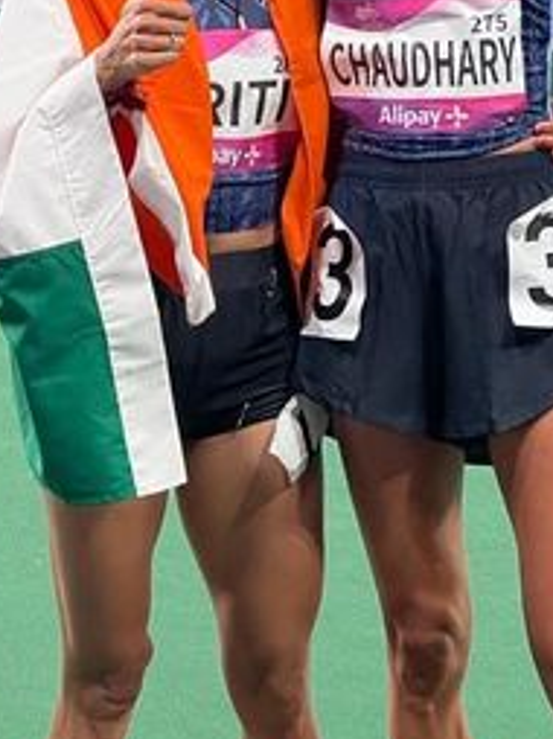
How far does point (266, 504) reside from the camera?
4.03m

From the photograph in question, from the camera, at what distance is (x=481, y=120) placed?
392 centimetres

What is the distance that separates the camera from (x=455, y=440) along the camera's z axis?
3.95m

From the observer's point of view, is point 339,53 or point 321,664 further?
point 321,664

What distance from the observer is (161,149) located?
3835 millimetres

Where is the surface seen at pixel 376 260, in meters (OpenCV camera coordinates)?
(0.14, -0.15, 3.91)

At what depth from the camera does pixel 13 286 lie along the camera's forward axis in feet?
12.8

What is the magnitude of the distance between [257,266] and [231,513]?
1.20ft

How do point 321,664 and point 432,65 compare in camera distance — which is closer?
point 432,65

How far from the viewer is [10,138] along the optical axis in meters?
3.88

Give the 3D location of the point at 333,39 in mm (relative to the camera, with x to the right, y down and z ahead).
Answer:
(80, -469, 3927)

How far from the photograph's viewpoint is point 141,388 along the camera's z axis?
3.87m

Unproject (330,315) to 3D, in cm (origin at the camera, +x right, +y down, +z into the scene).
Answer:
(8, -8, 395)

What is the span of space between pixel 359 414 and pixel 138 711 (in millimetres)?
1799

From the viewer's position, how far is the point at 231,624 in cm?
412

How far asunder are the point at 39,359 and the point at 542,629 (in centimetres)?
81

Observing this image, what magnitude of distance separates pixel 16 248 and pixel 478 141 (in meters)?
0.67

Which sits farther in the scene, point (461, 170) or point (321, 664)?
point (321, 664)

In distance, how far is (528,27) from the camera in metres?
3.96

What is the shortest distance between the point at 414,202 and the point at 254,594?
64 centimetres

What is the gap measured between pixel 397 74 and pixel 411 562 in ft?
2.32
